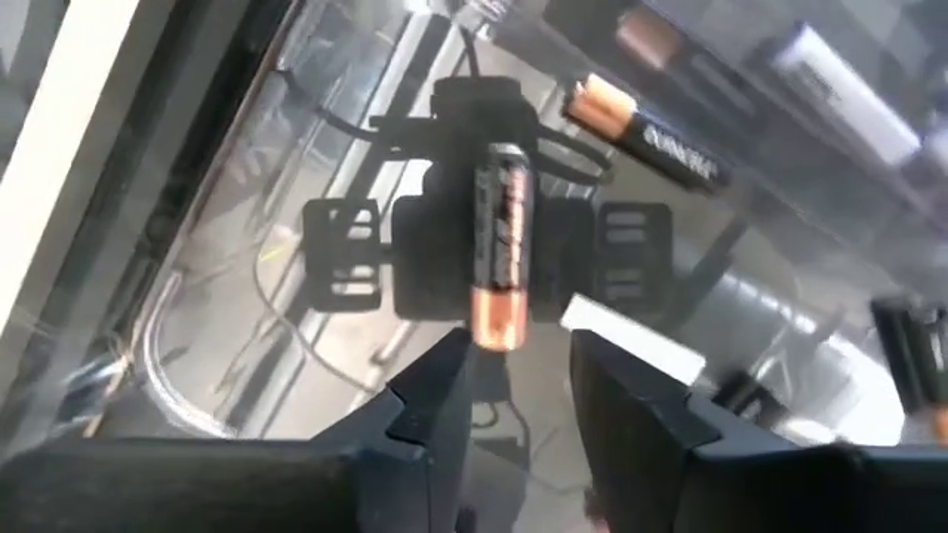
how long the battery @ (505, 179) is? Roughly is fine.

Looks like 2 in.

